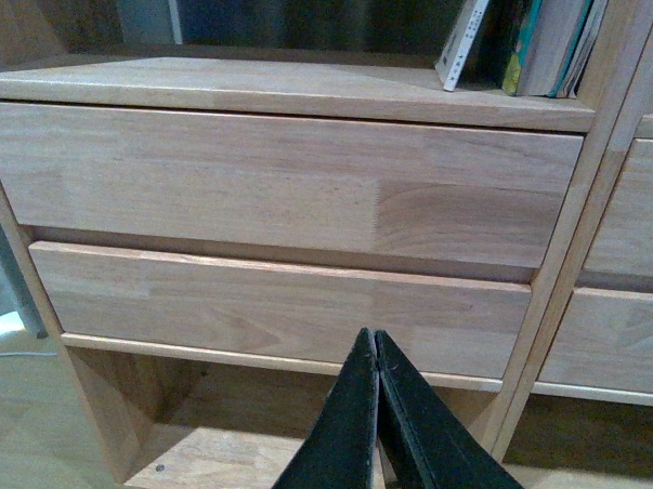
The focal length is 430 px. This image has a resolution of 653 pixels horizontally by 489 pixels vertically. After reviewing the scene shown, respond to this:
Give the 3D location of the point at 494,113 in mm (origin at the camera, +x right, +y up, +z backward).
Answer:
(137, 108, -353)

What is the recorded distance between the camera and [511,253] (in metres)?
0.417

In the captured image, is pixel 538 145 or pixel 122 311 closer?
pixel 538 145

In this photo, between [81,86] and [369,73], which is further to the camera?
[369,73]

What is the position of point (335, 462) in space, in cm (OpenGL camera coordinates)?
(0.1, -3.1, -6.1)

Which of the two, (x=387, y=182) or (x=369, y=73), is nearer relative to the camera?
(x=387, y=182)

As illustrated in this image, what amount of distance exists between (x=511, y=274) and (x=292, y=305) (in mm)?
235

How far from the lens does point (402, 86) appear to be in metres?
0.409

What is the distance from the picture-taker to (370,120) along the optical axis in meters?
0.372

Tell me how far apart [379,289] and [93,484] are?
74.7 centimetres

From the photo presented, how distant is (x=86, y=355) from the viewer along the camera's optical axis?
24.01 inches

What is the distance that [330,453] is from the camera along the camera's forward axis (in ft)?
0.205

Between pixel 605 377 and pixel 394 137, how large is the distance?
377 millimetres

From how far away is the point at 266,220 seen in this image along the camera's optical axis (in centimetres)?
43.1

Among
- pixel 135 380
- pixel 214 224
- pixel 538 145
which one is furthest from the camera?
pixel 135 380

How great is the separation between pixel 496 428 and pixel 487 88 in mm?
421

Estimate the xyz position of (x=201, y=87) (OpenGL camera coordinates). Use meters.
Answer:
(-0.110, 0.140, -0.386)

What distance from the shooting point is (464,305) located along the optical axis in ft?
1.493

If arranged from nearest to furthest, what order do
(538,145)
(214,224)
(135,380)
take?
(538,145) → (214,224) → (135,380)

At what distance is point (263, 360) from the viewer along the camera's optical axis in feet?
1.745

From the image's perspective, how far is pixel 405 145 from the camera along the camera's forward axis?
37.4cm

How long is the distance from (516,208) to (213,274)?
314 millimetres

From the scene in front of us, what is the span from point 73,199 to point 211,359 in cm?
24.4
